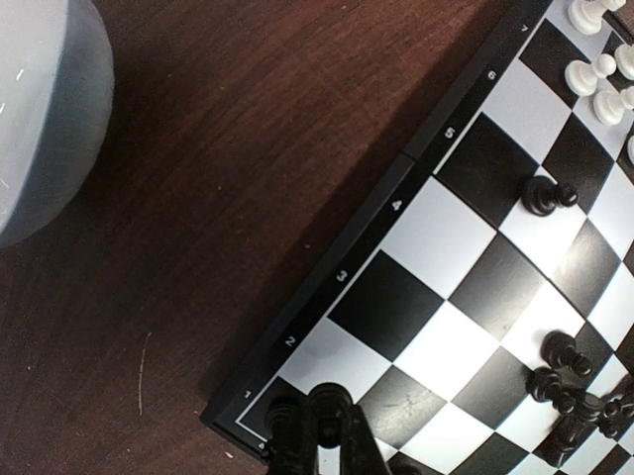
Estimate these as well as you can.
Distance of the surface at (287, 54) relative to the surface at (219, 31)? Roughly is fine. about 0.04 metres
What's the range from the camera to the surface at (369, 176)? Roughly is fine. about 0.13 metres
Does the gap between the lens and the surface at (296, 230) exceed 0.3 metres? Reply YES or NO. NO
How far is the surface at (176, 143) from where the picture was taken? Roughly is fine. about 0.13 metres
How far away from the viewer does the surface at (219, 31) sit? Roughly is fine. about 0.13 metres
